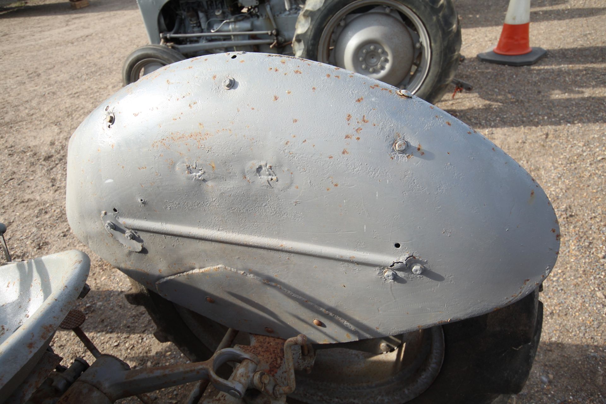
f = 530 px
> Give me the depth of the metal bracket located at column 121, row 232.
51.2 in.
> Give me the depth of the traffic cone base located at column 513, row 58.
124.0 in.
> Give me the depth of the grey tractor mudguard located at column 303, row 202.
46.2 in.
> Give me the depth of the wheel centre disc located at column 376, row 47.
102.6 in.
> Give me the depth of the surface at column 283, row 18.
114.6 in.
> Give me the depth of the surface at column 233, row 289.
50.8 in.
